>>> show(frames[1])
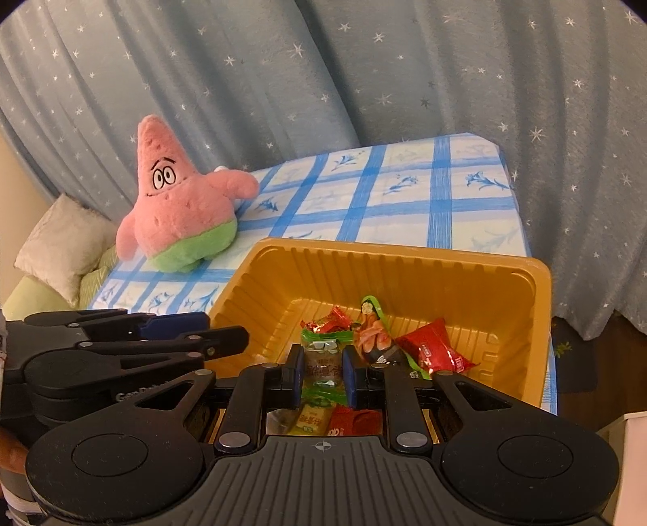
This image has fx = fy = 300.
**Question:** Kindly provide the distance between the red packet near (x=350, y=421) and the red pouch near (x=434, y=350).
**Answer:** That's roughly 3.1 inches.

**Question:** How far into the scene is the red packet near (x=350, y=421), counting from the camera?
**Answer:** Somewhere near 7.8 inches.

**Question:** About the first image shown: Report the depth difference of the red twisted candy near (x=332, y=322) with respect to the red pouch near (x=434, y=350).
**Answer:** 2.8 inches behind.

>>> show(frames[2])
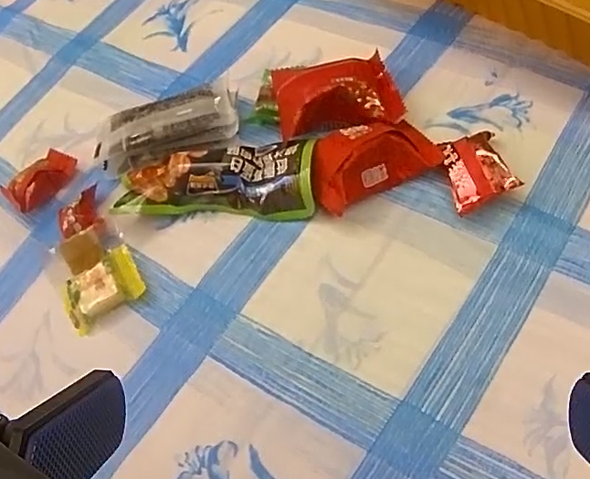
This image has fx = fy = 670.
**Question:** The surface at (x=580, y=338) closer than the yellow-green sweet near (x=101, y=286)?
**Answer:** Yes

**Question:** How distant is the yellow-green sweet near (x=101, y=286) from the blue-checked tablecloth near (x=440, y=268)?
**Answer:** That's roughly 6.5 inches.

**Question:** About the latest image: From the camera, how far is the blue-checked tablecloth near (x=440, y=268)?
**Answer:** Its depth is about 12.2 inches.

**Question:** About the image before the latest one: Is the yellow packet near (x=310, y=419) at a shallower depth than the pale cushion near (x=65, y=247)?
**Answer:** Yes

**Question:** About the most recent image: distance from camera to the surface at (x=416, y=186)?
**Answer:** Around 13.3 inches.

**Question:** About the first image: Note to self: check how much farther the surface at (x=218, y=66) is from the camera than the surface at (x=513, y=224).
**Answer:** About 10.9 inches.

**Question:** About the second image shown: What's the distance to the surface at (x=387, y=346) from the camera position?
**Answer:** It's about 11.6 inches away.

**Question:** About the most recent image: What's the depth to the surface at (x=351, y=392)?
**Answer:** Somewhere near 11.3 inches.

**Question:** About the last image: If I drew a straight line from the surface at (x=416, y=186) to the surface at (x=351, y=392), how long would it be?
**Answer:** They're about 4.4 inches apart.

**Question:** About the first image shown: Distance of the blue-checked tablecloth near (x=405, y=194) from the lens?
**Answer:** Roughly 15.5 inches from the viewpoint.

